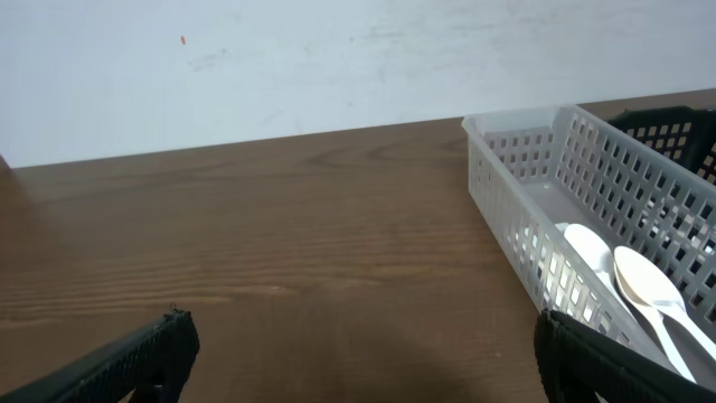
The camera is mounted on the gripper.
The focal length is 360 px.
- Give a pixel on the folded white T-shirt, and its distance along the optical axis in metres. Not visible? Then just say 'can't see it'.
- can't see it
- What depth does the camera see the white basket at 526,168 at? Tell me briefly. Not visible? Then just say 'can't see it'.
- Around 0.42 m.
